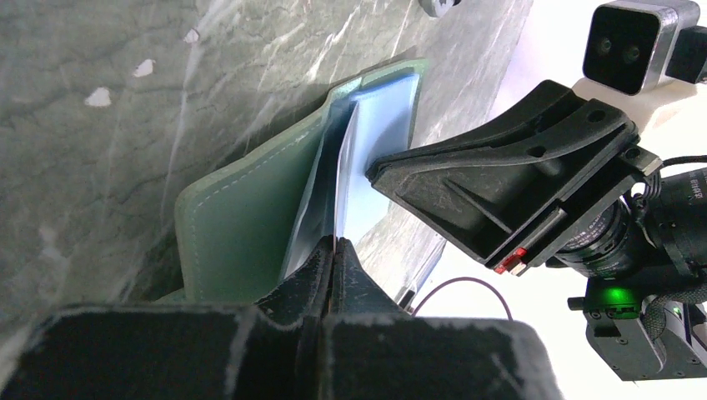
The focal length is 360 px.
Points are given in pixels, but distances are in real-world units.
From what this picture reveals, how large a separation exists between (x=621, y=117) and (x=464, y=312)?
68.3cm

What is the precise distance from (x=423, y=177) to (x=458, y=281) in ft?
2.081

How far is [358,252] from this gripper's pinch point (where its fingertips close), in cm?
11.0

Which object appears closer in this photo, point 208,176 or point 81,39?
point 81,39

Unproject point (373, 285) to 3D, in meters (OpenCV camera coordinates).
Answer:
(0.005, 0.022, 0.094)

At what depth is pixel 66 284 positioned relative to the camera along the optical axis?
0.263 ft

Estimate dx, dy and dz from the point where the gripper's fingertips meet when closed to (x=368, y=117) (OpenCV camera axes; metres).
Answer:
(0.014, -0.056, 0.014)

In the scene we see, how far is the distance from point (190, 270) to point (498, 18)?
34.6 centimetres

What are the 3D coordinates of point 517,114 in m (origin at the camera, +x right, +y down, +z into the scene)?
(0.093, -0.049, 0.202)

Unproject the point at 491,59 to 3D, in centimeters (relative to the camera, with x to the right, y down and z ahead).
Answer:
(14.7, -15.1, 37.7)

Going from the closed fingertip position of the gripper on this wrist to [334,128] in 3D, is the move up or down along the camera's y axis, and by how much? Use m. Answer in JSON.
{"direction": "up", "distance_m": 0.047}

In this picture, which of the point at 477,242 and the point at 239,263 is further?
the point at 477,242

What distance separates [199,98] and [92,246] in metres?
0.043

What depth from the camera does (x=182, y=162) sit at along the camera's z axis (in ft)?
0.308

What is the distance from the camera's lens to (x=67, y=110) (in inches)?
2.61

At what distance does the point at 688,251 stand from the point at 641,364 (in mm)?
92

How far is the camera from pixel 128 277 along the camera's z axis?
94 millimetres

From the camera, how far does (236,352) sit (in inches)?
1.27

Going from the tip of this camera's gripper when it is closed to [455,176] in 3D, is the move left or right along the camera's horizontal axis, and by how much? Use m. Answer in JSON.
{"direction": "right", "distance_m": 0.058}

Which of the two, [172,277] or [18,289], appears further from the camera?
[172,277]

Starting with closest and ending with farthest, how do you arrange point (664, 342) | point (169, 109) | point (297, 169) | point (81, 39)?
point (81, 39) < point (169, 109) < point (297, 169) < point (664, 342)

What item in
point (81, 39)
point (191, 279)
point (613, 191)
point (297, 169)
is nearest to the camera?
point (81, 39)

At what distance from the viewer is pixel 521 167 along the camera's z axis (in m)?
0.186

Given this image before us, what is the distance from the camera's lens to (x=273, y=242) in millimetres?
140

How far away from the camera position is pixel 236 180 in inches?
4.27

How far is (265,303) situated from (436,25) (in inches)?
7.35

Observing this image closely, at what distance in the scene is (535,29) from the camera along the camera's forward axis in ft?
1.650
